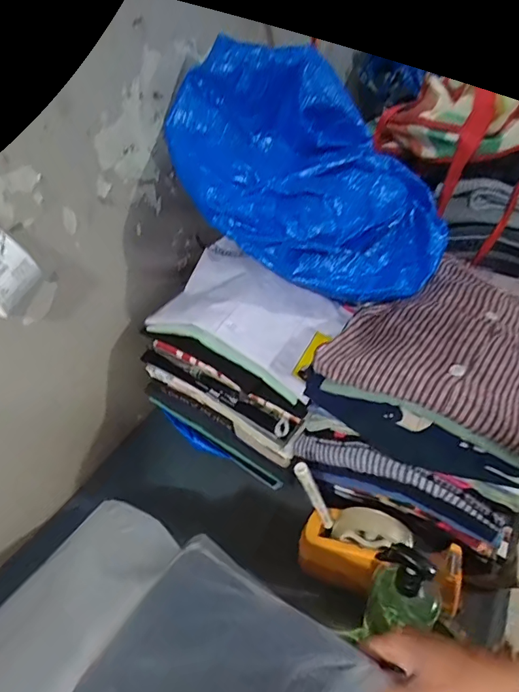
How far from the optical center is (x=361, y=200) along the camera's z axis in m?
0.61

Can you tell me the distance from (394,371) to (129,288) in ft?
1.27

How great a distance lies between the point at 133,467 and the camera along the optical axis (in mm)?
744

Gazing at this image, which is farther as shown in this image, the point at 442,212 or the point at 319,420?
the point at 442,212

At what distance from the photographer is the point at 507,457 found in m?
0.49

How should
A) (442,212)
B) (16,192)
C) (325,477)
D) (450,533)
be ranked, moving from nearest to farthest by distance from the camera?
(16,192) < (450,533) < (325,477) < (442,212)

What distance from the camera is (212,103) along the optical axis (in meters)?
0.63

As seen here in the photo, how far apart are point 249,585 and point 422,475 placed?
23.7 centimetres

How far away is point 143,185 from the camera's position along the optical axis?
0.65 m

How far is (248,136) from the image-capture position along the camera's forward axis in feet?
2.19

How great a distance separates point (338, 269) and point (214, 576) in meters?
0.39

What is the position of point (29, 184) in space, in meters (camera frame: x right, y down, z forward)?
(-0.237, -0.167, 0.490)

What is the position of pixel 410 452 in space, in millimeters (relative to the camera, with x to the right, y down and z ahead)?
(170, 120, 536)

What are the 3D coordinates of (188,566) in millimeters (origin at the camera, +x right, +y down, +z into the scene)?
(-67, 206, 445)

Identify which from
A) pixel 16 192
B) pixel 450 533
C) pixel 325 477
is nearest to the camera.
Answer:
pixel 16 192

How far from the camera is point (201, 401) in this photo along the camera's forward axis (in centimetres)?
71.6

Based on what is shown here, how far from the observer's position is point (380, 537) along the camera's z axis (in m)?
0.56

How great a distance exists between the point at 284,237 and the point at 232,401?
9.39 inches

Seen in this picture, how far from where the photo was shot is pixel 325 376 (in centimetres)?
56.4

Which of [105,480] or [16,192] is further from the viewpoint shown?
[105,480]

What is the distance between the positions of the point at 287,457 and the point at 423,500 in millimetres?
196

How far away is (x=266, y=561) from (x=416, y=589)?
0.23m
